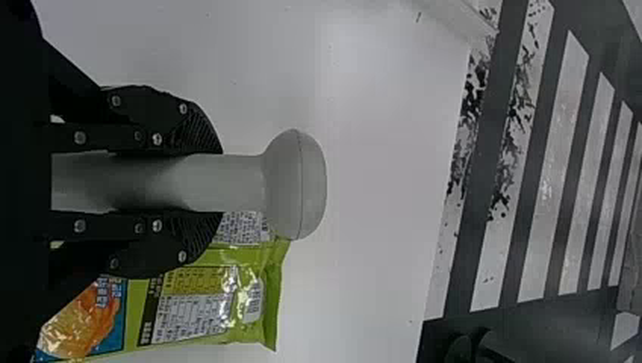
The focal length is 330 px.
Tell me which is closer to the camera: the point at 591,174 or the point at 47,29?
the point at 47,29

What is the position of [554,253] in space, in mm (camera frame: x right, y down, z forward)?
(2109, 677, 3008)

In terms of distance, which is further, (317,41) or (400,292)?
(400,292)

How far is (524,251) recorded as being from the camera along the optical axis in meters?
2.585

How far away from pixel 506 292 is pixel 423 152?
2.506 m

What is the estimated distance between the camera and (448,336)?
204.8 centimetres

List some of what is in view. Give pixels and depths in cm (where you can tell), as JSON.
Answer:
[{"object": "green bag", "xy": [205, 301], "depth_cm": 25.3}, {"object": "scanner", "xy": [292, 185]}]

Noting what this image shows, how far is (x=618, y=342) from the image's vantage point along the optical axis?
5.065 metres

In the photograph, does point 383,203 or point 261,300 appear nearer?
point 261,300

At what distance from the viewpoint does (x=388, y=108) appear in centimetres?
43.6

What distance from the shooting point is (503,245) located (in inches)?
92.78

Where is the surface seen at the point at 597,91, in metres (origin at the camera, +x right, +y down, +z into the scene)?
(2.651, -0.868, 3.188)

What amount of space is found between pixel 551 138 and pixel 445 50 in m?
2.732

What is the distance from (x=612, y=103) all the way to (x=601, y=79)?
0.495m

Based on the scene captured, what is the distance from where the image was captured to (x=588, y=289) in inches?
149.49

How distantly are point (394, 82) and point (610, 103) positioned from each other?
4311 mm

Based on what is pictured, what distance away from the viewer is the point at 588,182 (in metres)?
3.352

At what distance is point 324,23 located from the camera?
1.193 feet
